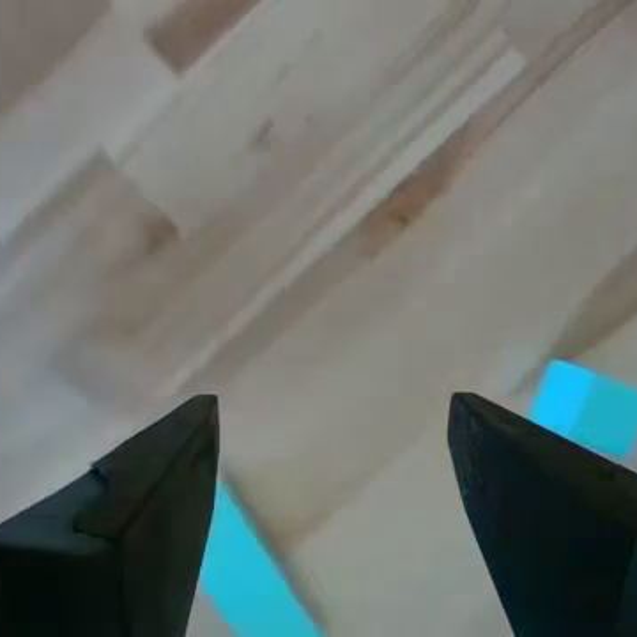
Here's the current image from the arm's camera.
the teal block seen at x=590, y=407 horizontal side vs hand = Right
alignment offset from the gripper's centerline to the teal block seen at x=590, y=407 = Right 11.1 centimetres; down 5.5 centimetres
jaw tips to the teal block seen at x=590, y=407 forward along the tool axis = 10.7 centimetres
